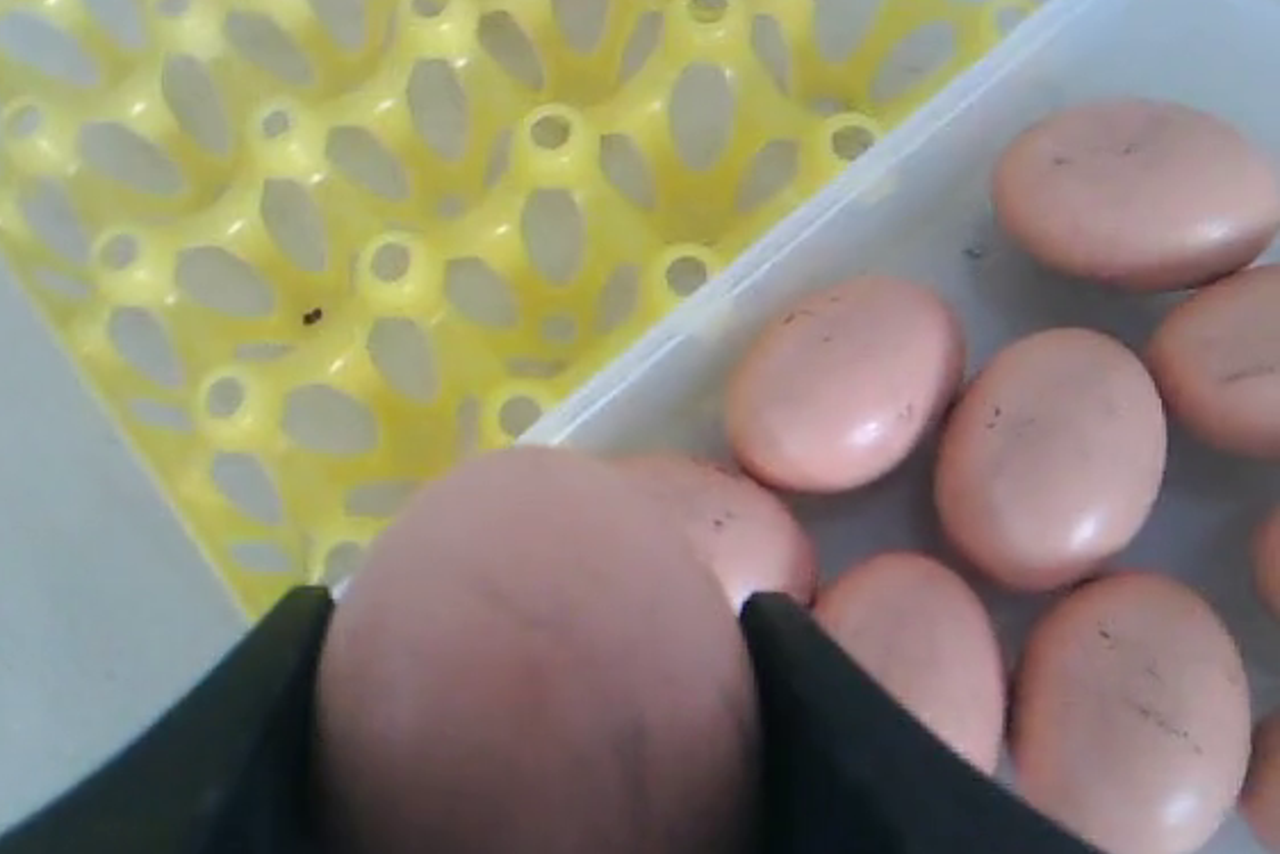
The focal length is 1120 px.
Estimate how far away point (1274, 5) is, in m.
0.276
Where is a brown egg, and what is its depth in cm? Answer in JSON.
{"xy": [1135, 194], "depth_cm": 23.6}
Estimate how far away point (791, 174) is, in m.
0.261
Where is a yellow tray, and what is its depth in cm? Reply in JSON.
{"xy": [340, 160], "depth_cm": 28.3}
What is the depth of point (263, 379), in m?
0.260
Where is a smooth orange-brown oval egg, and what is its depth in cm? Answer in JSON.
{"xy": [907, 620], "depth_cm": 22.7}
